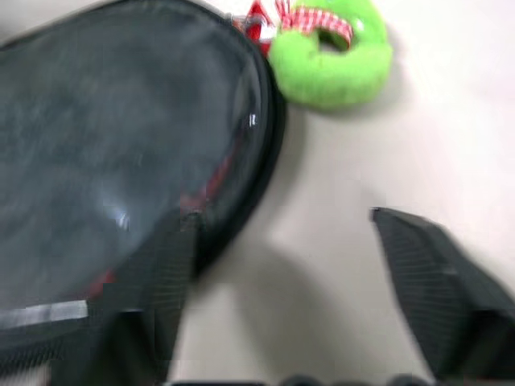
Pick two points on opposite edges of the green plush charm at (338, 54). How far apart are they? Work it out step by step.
Actual span ≈ 5.5 cm
Endpoints: (269, 54), (392, 54)
Apparent span = 392 - 269 = 123 px
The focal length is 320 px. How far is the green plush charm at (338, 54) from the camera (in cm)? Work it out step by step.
Depth = focal length · actual span / apparent span = 320 · 5.5 / 123 = 14.3 cm
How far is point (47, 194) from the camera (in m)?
0.130
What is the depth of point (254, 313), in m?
0.109
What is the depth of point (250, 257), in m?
0.119
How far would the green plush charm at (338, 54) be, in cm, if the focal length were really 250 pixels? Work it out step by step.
Depth = focal length · actual span / apparent span = 250 · 5.5 / 123 = 11.2 cm
